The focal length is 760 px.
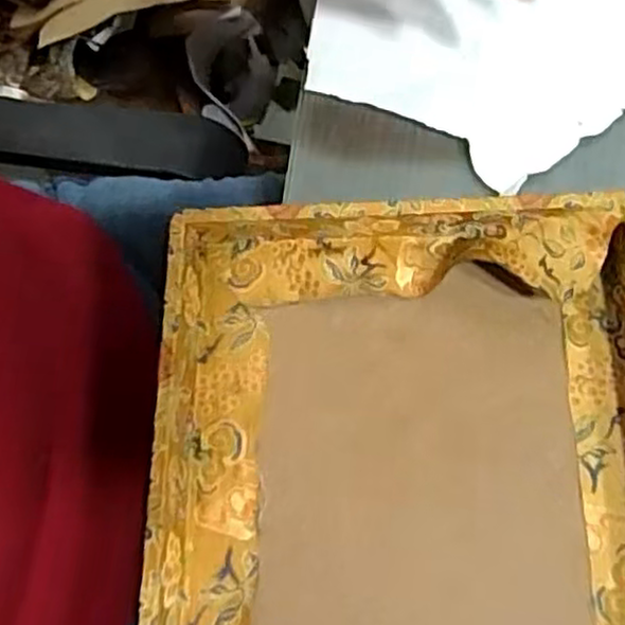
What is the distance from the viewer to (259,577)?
0.937ft

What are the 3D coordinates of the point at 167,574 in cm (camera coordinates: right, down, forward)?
(-4.4, 8.2, 27.2)

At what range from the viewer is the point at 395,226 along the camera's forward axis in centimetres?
29.0

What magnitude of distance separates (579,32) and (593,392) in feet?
0.53

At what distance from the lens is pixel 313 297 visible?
0.30m

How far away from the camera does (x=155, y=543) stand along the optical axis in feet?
0.88

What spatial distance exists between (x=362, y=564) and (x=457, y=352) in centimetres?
8.1

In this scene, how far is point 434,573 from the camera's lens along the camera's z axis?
276mm

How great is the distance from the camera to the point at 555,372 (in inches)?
11.16

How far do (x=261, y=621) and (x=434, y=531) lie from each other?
0.07 m

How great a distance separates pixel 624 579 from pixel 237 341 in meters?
0.16

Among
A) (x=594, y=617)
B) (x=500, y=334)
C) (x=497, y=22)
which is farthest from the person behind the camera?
(x=497, y=22)

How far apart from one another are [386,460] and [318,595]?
0.163 feet

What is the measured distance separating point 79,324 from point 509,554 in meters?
0.21

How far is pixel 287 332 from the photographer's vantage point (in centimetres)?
30.1

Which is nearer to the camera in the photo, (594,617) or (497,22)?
(594,617)

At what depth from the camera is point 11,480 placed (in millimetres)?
304

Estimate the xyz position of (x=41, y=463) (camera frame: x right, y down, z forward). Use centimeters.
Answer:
(-10.0, 5.5, 32.1)

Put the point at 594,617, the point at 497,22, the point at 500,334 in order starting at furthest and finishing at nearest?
1. the point at 497,22
2. the point at 500,334
3. the point at 594,617

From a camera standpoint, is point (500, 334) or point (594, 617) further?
point (500, 334)

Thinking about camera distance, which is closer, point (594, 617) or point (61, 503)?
point (594, 617)

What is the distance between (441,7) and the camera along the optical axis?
32.7 centimetres

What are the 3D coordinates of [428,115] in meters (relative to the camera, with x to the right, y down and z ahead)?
(0.050, -0.085, 0.315)
